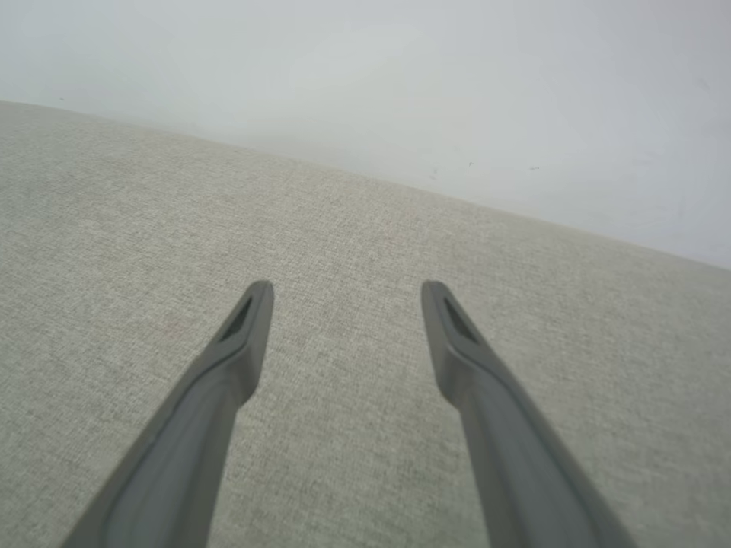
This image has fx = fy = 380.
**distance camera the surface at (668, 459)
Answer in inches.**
Somewhere near 6.2 in.

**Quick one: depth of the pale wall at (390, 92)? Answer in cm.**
I'd say 42.7 cm.

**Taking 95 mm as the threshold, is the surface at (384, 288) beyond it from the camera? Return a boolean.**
True

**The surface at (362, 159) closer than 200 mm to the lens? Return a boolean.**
False

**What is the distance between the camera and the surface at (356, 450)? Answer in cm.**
I'd say 14.3 cm.

